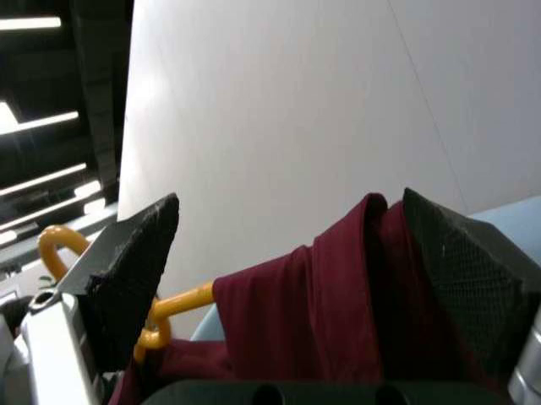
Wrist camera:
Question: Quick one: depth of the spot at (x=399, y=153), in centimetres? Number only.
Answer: 57.7

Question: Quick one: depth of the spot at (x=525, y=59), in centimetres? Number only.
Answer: 40.1

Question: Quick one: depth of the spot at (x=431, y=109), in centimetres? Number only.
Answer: 51.1

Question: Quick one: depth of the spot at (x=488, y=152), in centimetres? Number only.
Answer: 46.3

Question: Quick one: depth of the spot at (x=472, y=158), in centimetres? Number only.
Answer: 48.2

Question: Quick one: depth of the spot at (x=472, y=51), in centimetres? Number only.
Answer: 44.3

